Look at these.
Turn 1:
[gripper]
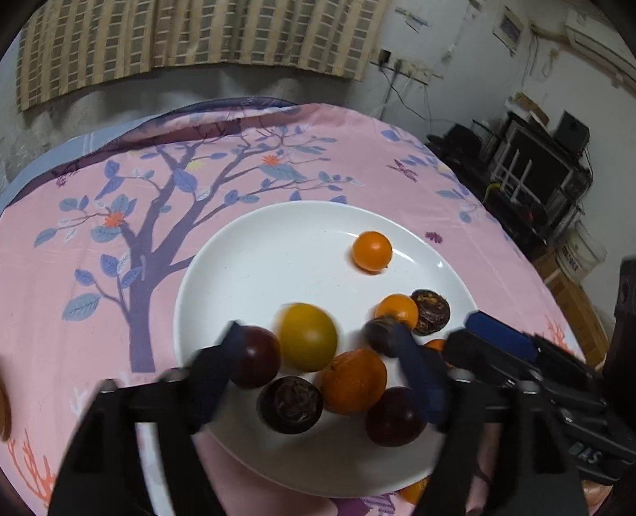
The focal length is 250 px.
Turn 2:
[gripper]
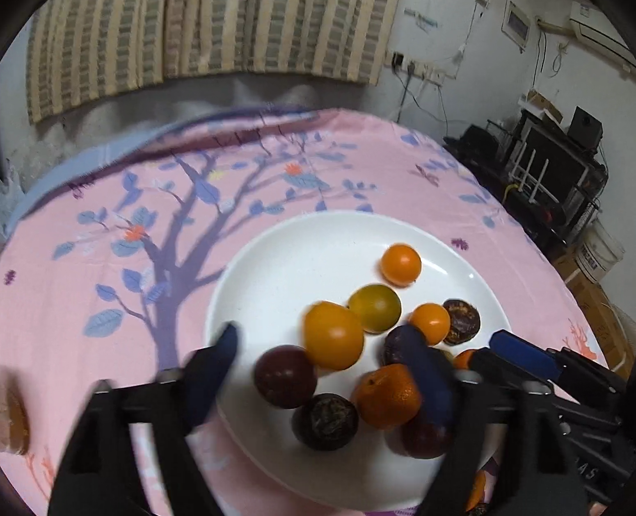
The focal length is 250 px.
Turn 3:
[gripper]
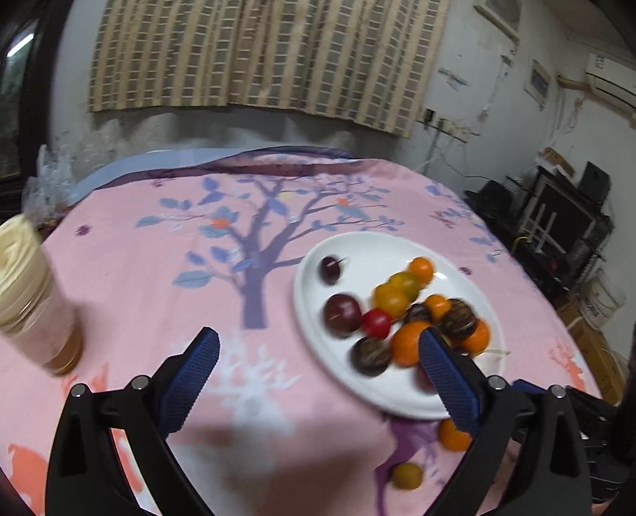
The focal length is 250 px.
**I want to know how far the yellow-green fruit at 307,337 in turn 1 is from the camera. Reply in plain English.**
About 6.0 inches.

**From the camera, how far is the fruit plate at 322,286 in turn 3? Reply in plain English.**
I'd say 10.7 inches.

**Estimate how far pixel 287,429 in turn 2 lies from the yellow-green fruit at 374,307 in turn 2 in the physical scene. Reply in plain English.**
Around 4.1 inches, point to point.

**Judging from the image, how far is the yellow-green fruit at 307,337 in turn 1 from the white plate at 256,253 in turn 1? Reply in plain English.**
Around 3.7 inches, point to point.

